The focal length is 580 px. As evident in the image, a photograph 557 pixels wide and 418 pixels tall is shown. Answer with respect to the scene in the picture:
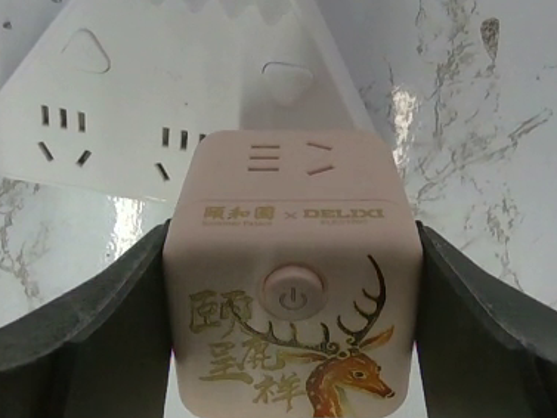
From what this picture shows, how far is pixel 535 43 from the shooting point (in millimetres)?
209

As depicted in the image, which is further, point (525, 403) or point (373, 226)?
point (373, 226)

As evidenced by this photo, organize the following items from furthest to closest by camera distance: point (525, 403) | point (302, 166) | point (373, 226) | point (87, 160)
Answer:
point (87, 160)
point (302, 166)
point (373, 226)
point (525, 403)

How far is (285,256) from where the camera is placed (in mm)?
120

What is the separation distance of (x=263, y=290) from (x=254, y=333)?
0.011 meters

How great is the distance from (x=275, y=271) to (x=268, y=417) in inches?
1.45

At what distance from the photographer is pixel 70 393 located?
0.247 feet

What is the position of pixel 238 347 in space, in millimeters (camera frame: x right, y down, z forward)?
(-8, 30, 128)

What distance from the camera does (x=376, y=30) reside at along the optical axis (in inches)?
8.32

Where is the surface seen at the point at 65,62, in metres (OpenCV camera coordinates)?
(-0.069, -0.047, 0.186)

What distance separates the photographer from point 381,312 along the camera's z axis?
0.405 feet

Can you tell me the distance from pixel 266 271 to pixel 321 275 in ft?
0.037

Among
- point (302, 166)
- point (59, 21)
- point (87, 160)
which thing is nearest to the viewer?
point (302, 166)

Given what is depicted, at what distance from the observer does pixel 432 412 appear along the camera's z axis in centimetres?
11.8

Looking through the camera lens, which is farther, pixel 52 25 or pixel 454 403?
pixel 52 25

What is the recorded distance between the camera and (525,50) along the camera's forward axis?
0.689ft

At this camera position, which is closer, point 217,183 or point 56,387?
point 56,387

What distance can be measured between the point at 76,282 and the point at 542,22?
8.69 inches

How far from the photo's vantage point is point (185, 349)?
0.422ft

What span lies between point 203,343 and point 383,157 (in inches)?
2.54

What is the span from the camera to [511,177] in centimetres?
22.9

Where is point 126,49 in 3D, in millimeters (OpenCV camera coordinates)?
(-48, -51, 181)
